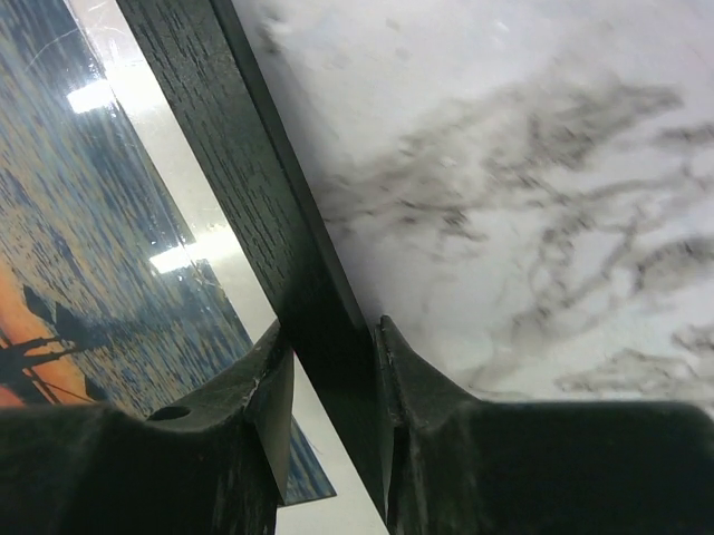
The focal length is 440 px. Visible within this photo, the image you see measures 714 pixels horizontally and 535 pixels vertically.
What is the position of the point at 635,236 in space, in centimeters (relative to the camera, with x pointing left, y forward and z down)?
(-8.5, 13.4, -1.1)

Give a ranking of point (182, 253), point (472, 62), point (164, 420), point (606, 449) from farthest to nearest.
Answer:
point (182, 253) > point (472, 62) > point (164, 420) > point (606, 449)

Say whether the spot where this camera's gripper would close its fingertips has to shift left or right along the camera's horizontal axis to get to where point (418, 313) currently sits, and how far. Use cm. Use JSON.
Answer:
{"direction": "right", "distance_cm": 2.6}

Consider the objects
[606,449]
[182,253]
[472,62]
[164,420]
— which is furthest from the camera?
[182,253]

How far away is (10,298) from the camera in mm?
154

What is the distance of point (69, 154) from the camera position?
13.0cm

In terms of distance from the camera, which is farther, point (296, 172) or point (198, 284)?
point (198, 284)

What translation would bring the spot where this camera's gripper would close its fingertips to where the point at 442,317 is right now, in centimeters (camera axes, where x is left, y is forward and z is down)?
(-3.4, 0.2, -0.4)

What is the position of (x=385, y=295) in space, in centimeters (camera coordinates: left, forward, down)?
(-0.8, 14.8, 0.8)

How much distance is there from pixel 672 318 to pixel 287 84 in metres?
0.14

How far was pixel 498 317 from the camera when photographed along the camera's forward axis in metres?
0.15

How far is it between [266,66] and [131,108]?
1.62 inches

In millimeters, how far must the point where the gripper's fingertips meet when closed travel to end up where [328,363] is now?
15

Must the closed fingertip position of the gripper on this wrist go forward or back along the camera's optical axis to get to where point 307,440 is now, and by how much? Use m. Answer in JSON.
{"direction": "forward", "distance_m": 0.029}

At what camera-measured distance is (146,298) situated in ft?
0.50

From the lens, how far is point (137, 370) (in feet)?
0.54

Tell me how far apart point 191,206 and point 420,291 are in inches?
3.07

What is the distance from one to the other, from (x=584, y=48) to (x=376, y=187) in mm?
66

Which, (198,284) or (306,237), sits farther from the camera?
(198,284)

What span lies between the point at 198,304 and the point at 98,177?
0.165 feet

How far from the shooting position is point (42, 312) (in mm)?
156

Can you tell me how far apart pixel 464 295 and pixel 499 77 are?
0.221 ft

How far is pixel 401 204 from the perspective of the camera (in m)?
0.13

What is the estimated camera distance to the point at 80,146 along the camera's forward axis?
12.9cm

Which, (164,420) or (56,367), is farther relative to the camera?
(56,367)

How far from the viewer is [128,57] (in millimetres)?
117

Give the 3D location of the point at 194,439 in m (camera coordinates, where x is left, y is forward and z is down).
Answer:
(0.018, 0.047, 0.018)
